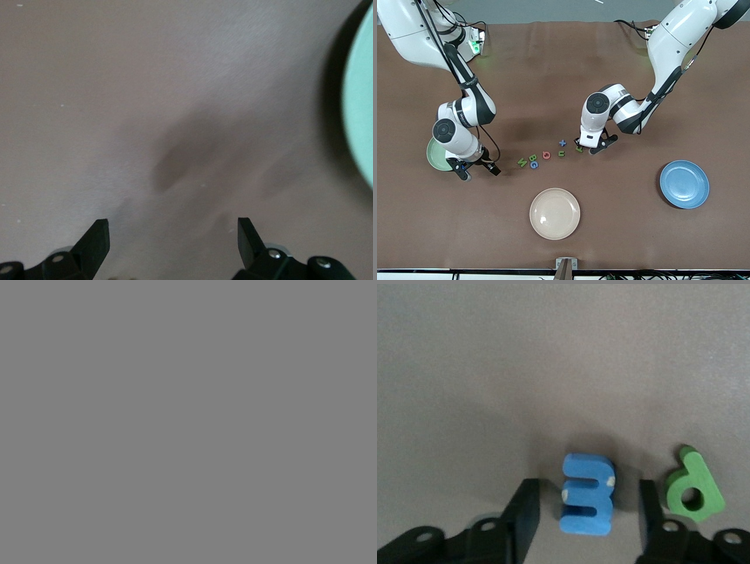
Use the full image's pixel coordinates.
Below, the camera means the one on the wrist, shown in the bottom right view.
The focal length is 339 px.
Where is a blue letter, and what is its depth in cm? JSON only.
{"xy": [587, 494], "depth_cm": 15.1}
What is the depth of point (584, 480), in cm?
15.6
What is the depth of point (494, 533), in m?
0.111
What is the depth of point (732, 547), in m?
0.103
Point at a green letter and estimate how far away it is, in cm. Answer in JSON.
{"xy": [694, 486], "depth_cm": 15.2}
